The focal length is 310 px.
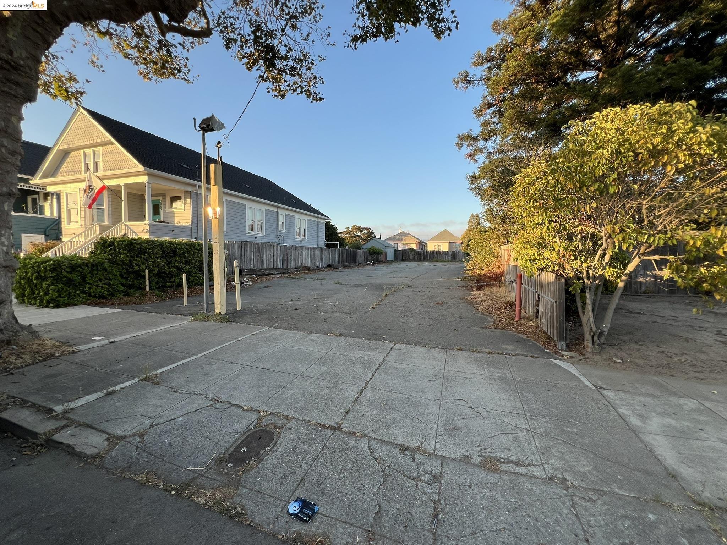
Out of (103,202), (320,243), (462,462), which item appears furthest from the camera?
(320,243)

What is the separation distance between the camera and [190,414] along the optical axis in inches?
117

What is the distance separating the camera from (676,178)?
13.1 ft

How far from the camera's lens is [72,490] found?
2102mm

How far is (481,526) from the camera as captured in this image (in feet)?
6.10

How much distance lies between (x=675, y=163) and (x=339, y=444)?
196 inches

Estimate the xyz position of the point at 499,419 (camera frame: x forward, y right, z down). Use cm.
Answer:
(298, 133, 144)

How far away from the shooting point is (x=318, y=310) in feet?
26.1

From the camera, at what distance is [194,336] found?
5.46 m

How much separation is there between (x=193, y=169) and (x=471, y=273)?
646 inches

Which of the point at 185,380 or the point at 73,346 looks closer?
the point at 185,380

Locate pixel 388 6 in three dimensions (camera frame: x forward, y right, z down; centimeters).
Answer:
(590, 48, -515)

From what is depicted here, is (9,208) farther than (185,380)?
Yes

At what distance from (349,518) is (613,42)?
14.0 metres

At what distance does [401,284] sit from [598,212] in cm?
997

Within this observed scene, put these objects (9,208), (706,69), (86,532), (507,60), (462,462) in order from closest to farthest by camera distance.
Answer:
(86,532)
(462,462)
(9,208)
(706,69)
(507,60)

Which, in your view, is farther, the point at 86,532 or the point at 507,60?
the point at 507,60

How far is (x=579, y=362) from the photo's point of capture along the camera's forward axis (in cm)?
454

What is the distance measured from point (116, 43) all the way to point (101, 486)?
28.8 ft

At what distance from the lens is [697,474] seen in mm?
2281

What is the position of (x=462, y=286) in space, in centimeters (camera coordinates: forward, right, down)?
(1427, 461, 64)

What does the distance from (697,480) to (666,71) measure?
421 inches

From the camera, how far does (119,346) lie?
4.81m
